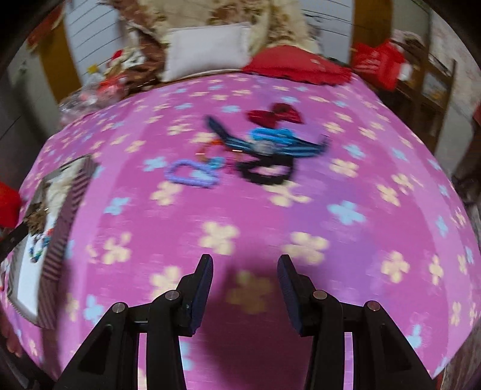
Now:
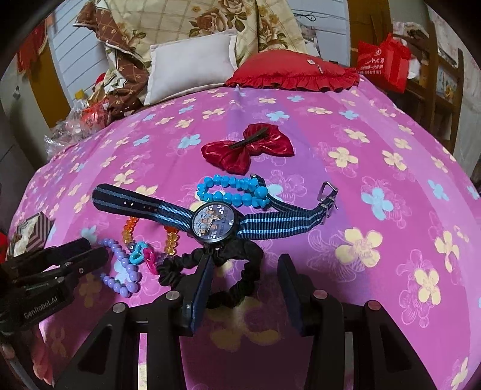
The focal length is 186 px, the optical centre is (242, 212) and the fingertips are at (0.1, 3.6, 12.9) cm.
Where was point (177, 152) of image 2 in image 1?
[223, 115]
